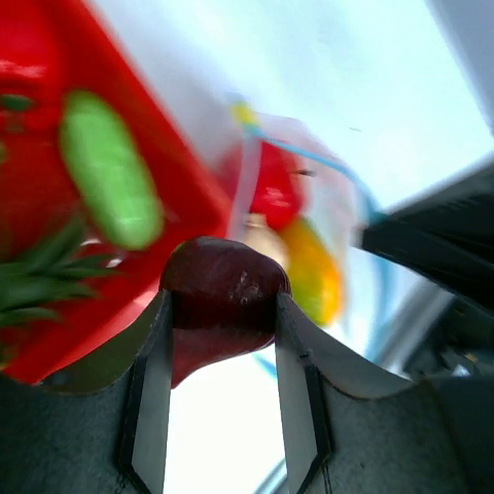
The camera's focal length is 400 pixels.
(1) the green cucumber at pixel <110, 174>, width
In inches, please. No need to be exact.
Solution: 2 inches, roughly.
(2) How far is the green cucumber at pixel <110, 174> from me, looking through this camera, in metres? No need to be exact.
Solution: I'd say 0.28 metres.
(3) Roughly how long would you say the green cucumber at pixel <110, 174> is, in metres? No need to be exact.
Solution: It's 0.12 metres long.
